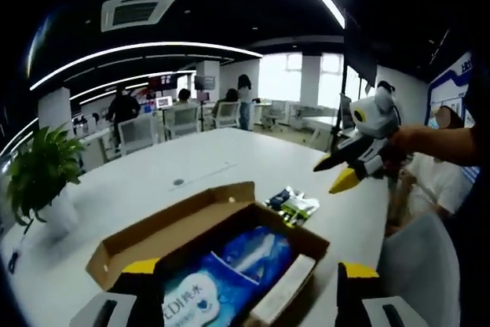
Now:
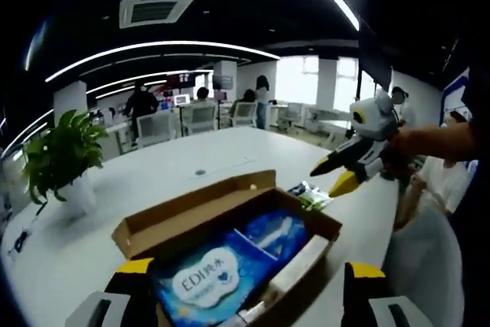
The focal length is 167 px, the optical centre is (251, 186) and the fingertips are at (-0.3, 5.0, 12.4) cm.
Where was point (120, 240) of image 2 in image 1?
[96, 269]
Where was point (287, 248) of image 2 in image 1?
[269, 270]
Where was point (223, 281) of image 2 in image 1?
[203, 309]
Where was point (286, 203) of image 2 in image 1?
[266, 220]
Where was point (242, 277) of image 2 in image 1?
[222, 304]
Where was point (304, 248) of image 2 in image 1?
[288, 271]
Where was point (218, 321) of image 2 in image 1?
out of view
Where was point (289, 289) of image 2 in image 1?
[271, 320]
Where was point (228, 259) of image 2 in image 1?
[206, 285]
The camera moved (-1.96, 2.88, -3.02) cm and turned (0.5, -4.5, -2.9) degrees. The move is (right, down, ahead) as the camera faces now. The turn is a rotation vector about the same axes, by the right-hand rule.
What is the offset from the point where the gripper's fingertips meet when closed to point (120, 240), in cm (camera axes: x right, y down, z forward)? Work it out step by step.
Same point in image 1: (96, 269)
Lens distortion: too large to triangulate
Estimated depth ≈ 18.1 cm
Right of the camera ≈ -19.4 cm
Down from the camera ≈ 8.0 cm
Offset = (right, down, depth) − fingertips = (-19.4, 8.0, 18.1) − (-0.3, 5.0, 12.4) = (-19.1, 3.0, 5.7) cm
Between the fingers? no
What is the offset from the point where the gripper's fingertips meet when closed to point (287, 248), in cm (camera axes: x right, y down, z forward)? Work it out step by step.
Same point in image 1: (269, 270)
Lens distortion: too large to triangulate
Estimated depth ≈ 25.4 cm
Right of the camera ≈ 5.8 cm
Down from the camera ≈ 10.2 cm
Offset = (right, down, depth) − fingertips = (5.8, 10.2, 25.4) − (-0.3, 5.0, 12.4) = (6.1, 5.2, 13.0) cm
Between the fingers? no
